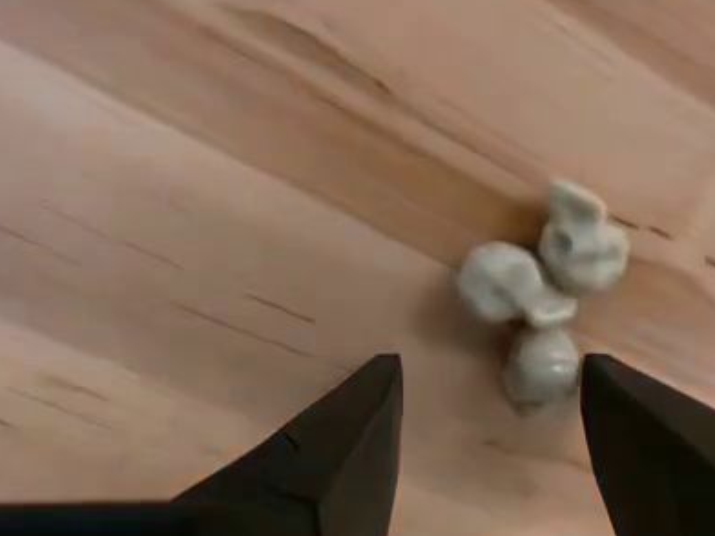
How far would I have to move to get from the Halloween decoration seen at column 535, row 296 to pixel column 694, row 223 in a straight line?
~0.032 m.
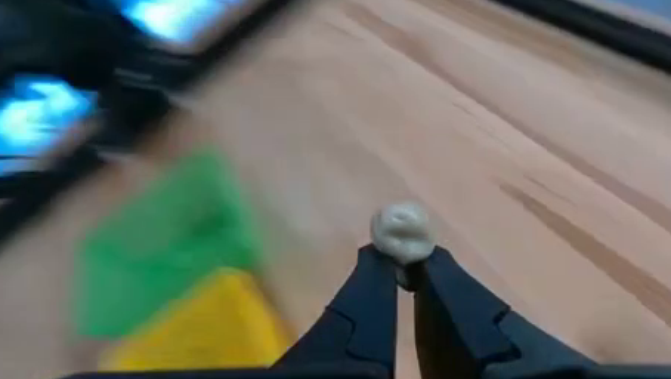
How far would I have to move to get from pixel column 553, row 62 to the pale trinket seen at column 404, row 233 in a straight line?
~0.337 m.
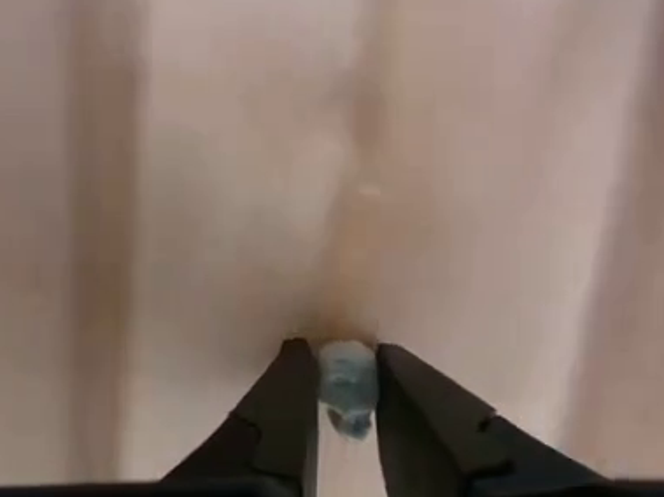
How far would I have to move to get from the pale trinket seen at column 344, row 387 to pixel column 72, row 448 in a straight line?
~0.058 m.
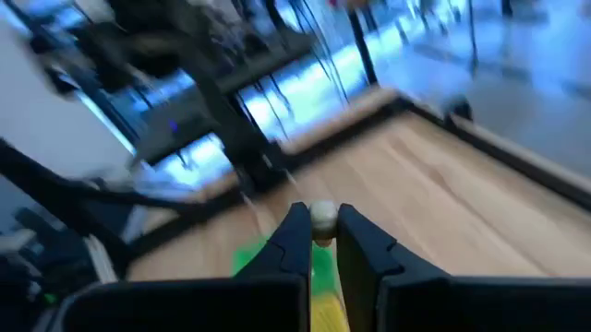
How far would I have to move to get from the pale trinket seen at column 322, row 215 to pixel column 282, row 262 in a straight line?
~0.035 m.
